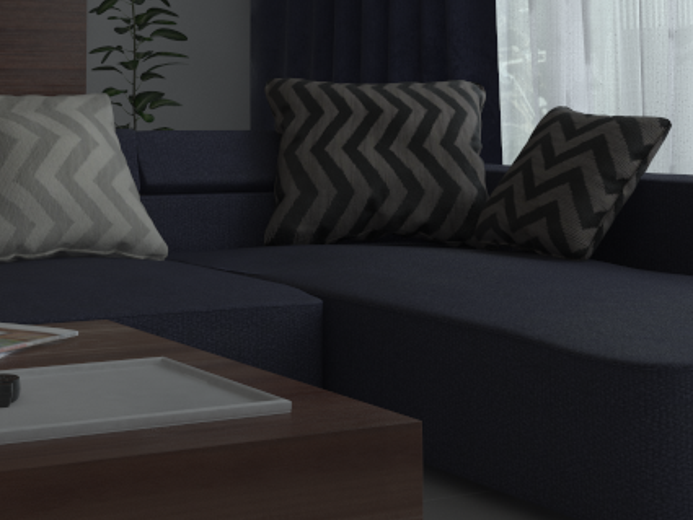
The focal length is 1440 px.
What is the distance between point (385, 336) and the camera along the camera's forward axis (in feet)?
8.95

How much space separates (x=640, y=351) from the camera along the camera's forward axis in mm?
2273

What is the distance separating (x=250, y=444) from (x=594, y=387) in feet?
3.22

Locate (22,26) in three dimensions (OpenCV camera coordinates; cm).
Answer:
(-101, -71, 438)

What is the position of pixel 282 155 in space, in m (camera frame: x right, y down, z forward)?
(-0.16, -0.27, 3.74)

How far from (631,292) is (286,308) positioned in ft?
2.08

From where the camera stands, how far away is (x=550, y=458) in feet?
7.75

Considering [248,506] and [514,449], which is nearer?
[248,506]

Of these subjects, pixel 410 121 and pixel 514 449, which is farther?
pixel 410 121

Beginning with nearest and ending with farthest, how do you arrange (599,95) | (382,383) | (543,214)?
(382,383) < (543,214) < (599,95)

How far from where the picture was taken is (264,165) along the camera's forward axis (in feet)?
12.5

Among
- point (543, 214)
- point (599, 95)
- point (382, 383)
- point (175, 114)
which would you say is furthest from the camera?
point (175, 114)

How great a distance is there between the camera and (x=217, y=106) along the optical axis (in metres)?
5.94

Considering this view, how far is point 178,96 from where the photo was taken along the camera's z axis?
5.85 metres

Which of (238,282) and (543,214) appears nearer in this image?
(238,282)

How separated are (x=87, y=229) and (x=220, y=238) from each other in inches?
21.7

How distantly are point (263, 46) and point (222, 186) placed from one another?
2269 mm

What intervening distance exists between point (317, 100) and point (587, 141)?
0.76 m

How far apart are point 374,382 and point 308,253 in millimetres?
648

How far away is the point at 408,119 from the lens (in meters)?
3.72

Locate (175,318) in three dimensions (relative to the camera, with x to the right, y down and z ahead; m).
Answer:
(-0.31, 0.11, 2.66)

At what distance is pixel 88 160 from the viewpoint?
3.27 metres

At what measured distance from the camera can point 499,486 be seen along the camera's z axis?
8.12ft
